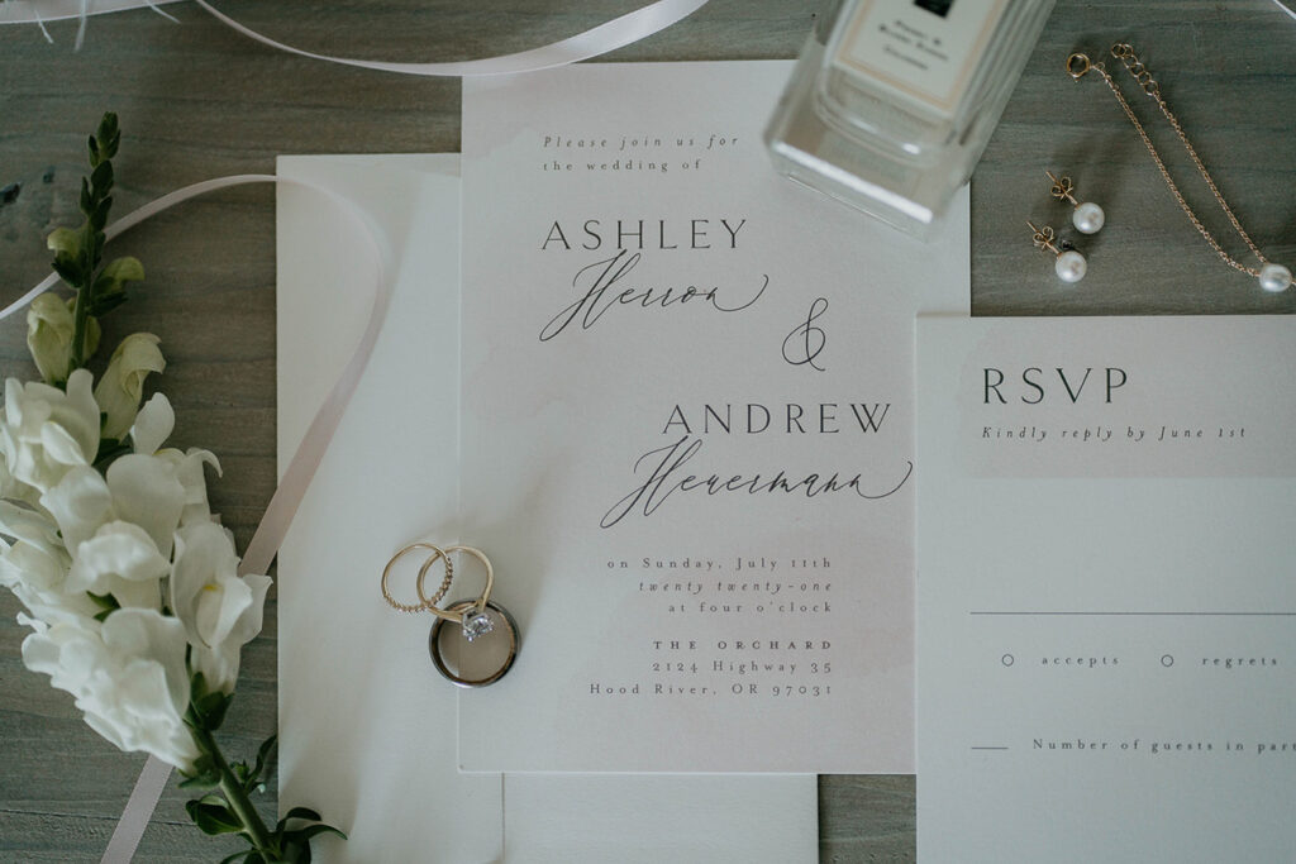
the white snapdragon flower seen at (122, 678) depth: 28.1 cm
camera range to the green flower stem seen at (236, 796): 30.5 cm
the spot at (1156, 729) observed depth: 31.5 cm
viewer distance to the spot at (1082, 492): 31.6 cm
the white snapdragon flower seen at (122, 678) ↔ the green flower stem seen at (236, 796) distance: 4.5 cm
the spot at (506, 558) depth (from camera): 32.2 cm
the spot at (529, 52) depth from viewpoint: 32.2 cm
